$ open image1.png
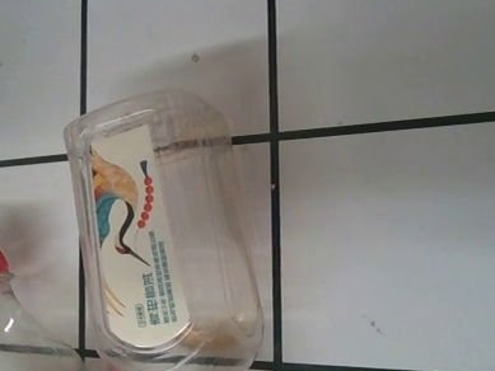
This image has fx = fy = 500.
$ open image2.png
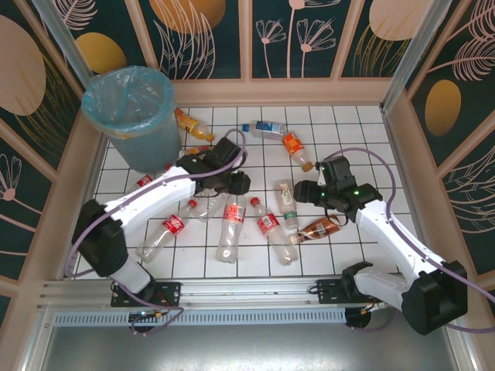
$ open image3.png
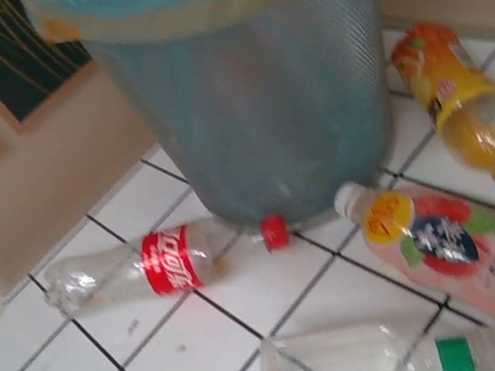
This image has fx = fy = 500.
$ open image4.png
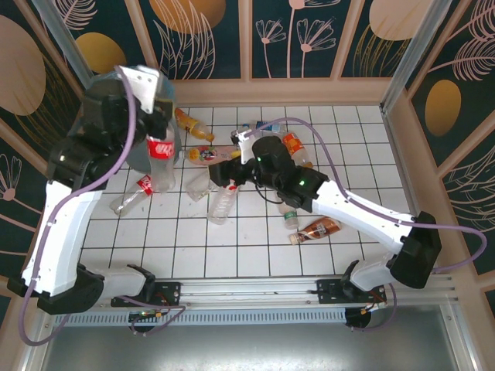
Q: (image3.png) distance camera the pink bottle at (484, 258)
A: 34.2 centimeters
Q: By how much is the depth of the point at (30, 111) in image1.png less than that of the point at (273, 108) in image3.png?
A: 10.6 centimeters
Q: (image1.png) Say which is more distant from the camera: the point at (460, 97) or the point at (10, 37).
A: The point at (10, 37)
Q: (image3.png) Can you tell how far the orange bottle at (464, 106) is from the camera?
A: 44.3 centimeters
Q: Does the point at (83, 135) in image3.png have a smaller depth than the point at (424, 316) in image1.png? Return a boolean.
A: False
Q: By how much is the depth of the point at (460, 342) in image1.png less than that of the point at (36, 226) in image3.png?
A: 45.8 centimeters
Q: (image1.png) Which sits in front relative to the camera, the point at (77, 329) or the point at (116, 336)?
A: The point at (116, 336)
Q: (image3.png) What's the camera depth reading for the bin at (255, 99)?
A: 36.4 centimeters
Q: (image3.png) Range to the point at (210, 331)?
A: 44.2 centimeters
